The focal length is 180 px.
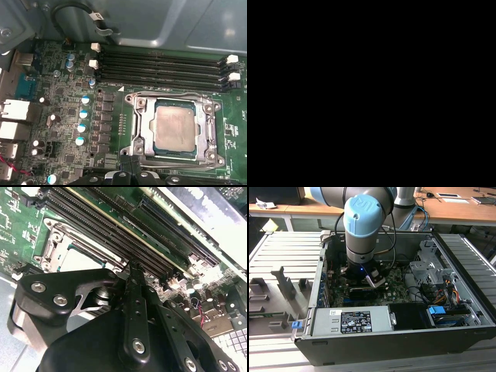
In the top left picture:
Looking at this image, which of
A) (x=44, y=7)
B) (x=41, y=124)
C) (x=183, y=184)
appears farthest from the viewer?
(x=41, y=124)

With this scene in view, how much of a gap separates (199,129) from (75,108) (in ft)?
0.418

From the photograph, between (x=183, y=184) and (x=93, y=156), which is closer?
(x=183, y=184)

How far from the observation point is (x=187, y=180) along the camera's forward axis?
0.102 meters

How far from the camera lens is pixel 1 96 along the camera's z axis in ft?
0.503

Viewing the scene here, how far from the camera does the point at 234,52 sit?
20.5 cm

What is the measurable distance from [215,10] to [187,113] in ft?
0.314

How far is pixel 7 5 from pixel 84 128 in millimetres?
115

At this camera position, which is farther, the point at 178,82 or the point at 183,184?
the point at 178,82

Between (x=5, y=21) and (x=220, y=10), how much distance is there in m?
0.170

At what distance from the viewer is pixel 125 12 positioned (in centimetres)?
16.5

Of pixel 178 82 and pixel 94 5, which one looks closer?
pixel 94 5

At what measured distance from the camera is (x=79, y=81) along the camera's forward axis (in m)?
0.192

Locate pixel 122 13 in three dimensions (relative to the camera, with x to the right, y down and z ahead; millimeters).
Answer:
(-1, -74, 167)

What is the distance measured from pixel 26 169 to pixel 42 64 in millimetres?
110

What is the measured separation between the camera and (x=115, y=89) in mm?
192

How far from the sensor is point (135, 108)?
0.181m

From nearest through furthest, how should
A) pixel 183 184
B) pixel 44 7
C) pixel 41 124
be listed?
1. pixel 183 184
2. pixel 44 7
3. pixel 41 124

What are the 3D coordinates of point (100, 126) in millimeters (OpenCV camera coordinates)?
(-24, 35, 178)

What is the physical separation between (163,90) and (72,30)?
0.117 metres

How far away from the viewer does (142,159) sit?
0.558 feet

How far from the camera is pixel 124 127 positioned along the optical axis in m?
0.180

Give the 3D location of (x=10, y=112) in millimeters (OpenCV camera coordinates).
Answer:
(-99, 18, 150)
